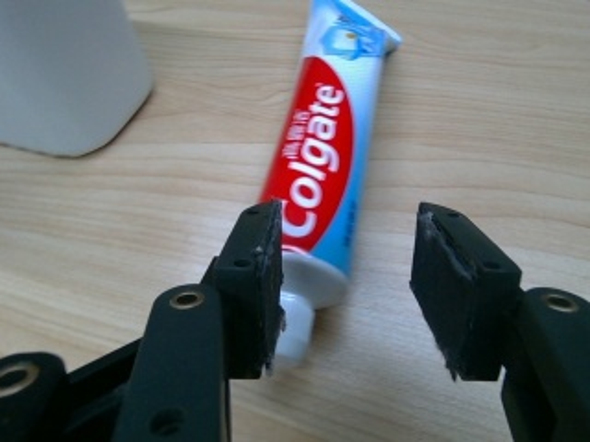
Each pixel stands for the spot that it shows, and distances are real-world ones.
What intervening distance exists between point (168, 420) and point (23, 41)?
0.158 meters

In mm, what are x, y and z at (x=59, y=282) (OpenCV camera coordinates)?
(-92, 24, 161)

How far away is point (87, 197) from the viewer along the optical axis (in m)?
0.185

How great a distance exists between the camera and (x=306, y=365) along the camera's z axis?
0.443ft

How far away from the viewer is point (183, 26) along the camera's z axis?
261 mm

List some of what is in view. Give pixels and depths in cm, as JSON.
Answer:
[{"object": "grey container", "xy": [28, 70], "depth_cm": 15.7}]

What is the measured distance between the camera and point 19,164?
0.200 m

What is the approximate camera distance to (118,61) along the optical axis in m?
0.191

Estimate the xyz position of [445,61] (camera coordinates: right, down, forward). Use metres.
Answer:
(0.085, -0.090, 0.221)

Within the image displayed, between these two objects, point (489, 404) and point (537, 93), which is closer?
point (489, 404)

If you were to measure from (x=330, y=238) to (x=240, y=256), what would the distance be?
49mm

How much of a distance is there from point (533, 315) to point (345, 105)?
0.353ft

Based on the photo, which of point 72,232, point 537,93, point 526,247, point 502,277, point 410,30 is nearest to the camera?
point 502,277

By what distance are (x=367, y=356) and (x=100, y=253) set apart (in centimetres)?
11.4

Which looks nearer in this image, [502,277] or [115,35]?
[502,277]

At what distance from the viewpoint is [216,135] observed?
7.91 inches

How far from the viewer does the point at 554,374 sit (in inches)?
2.14

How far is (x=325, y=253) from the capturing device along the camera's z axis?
118 mm
